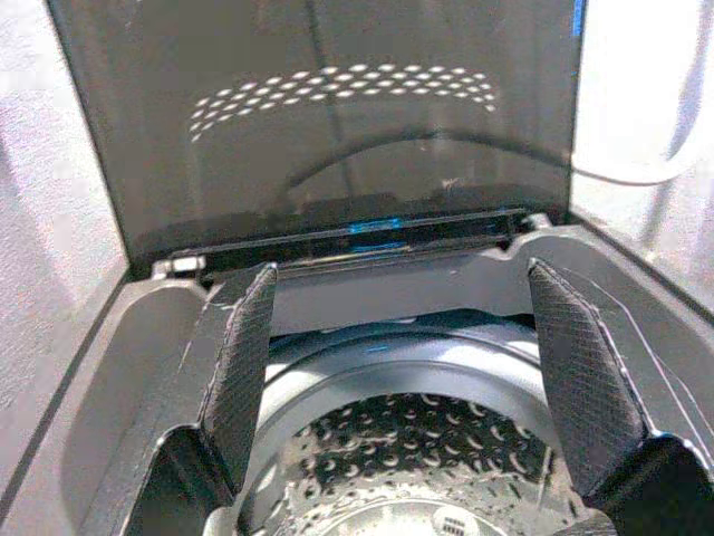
Can you see the drum? Return JSON.

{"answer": true}

